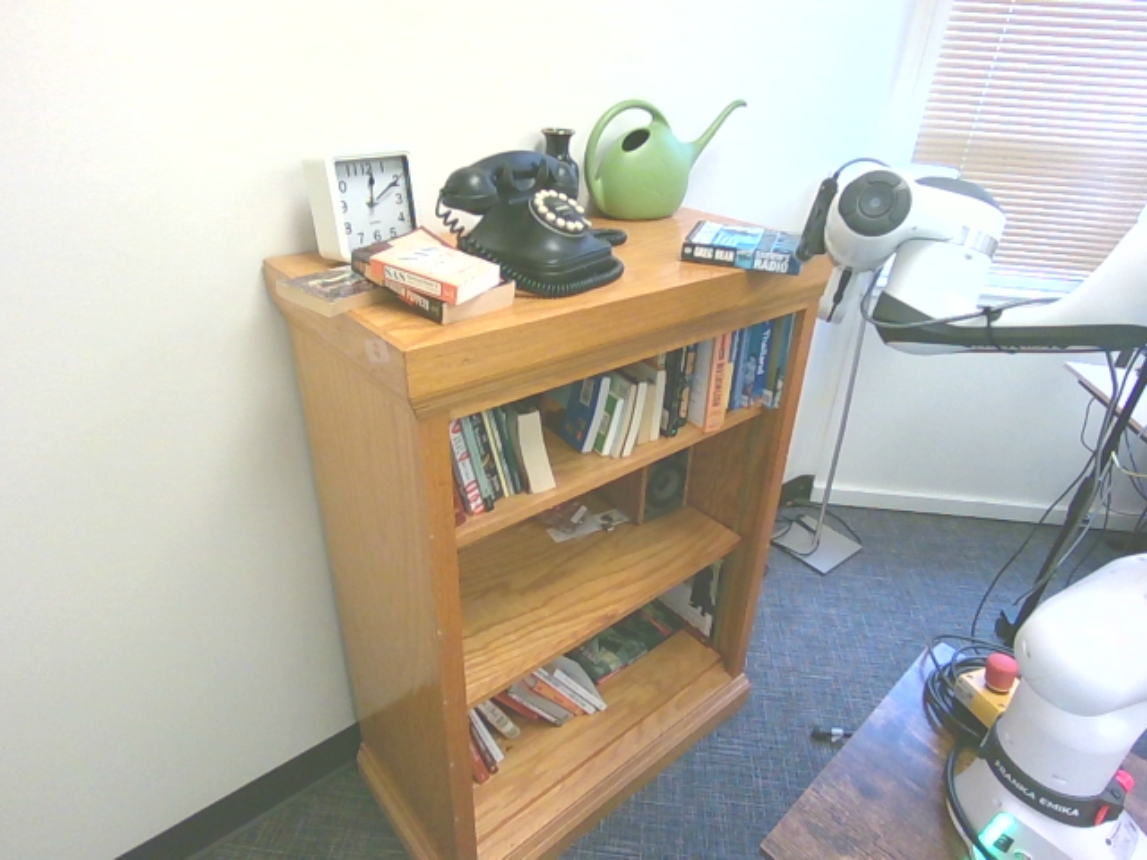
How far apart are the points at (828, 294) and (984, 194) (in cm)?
21.3
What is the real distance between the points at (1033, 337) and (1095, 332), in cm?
5.0
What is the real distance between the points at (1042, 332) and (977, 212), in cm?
15.0
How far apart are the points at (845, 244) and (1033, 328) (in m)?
0.20
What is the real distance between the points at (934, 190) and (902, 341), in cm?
15.6
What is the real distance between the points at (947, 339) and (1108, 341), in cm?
13.9
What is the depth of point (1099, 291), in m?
0.61
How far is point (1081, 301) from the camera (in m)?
0.62
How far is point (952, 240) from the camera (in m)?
0.73
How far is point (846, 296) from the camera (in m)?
0.90
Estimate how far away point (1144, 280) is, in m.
0.58
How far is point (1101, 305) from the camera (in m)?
0.61
